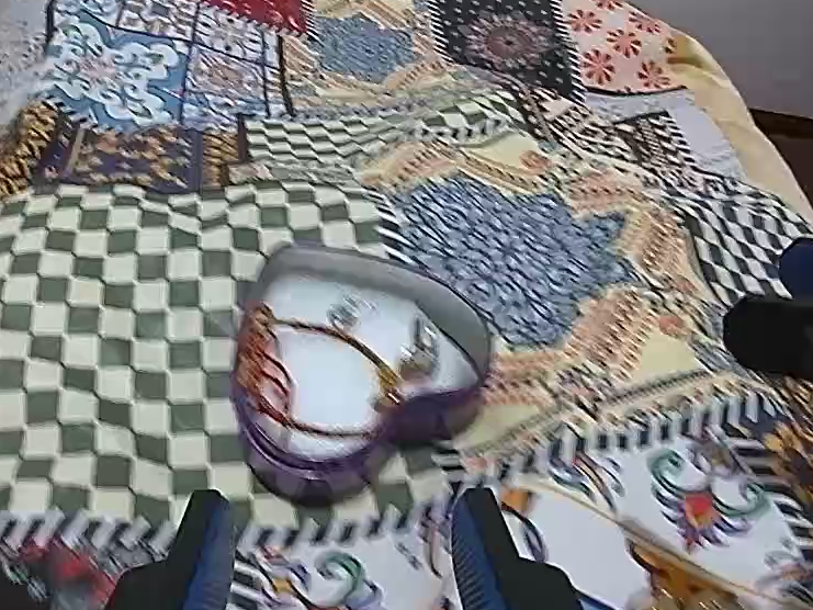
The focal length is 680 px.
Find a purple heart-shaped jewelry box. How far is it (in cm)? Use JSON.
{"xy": [361, 374], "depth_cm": 25.2}
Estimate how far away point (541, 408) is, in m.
0.249
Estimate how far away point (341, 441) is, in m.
0.227
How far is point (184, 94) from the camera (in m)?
0.483
